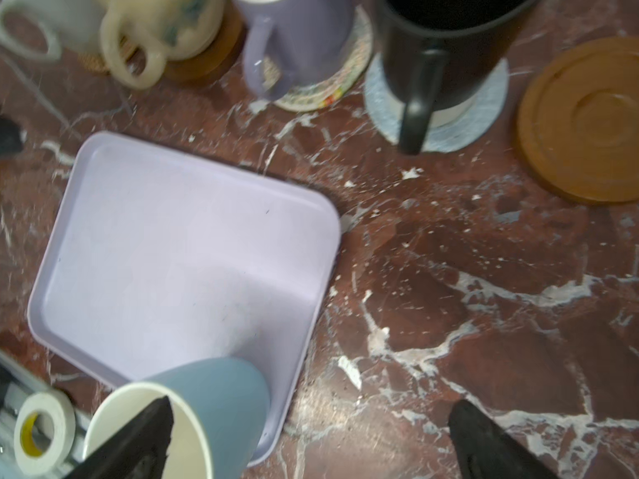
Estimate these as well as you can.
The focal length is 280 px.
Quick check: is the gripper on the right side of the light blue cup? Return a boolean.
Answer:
True
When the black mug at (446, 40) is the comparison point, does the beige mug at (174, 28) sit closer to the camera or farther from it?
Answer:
Farther.
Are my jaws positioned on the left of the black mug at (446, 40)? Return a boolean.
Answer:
True
